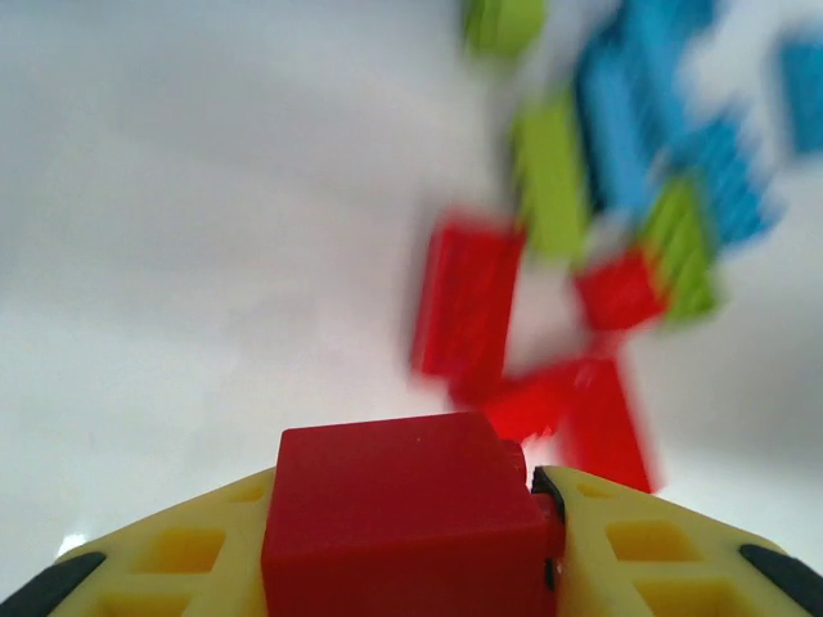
**Estimate how far the red lego at column 401, row 514 sits to the left or right of the gripper tips. Report lengths in mm. Use a full sentence.**
Seen from the wrist camera, the red lego at column 401, row 514 is offset from the fingertips by 3mm to the left.

